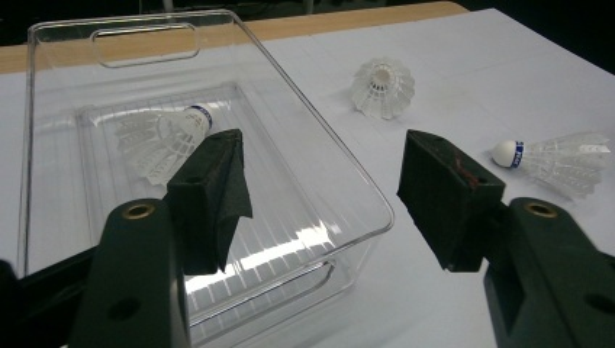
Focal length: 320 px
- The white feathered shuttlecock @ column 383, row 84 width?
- My estimate is 0.061 m.
